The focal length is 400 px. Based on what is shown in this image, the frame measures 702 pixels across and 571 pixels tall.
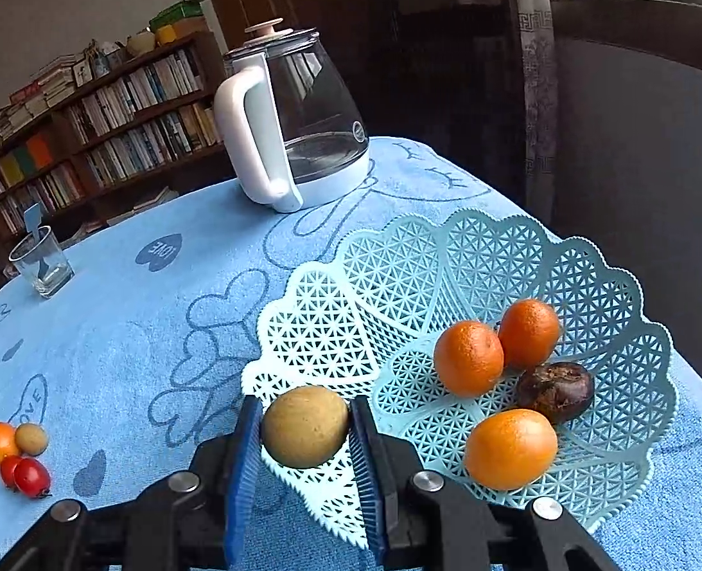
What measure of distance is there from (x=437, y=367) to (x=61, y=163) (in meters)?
2.145

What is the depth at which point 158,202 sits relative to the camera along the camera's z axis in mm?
1741

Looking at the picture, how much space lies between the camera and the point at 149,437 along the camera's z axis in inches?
8.64

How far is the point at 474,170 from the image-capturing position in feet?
4.011

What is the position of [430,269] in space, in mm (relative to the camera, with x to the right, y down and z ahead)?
(53, -11, 261)

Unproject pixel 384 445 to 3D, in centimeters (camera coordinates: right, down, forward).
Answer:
(0.9, 4.0, 9.2)

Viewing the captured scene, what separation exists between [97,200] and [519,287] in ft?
6.803

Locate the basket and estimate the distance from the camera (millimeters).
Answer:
[499, 254], 248 millimeters

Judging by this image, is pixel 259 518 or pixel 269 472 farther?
pixel 269 472

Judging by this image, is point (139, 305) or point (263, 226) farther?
point (263, 226)

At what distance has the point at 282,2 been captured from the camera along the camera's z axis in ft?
4.655

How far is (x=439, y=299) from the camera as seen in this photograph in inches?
10.13

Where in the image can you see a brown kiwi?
(304, 426)

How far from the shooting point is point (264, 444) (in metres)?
0.109

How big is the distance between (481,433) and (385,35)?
1835 millimetres

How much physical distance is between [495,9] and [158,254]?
0.966 m

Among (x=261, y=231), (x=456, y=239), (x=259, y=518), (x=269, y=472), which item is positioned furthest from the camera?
(x=261, y=231)

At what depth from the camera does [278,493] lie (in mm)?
182

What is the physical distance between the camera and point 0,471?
0.594 feet
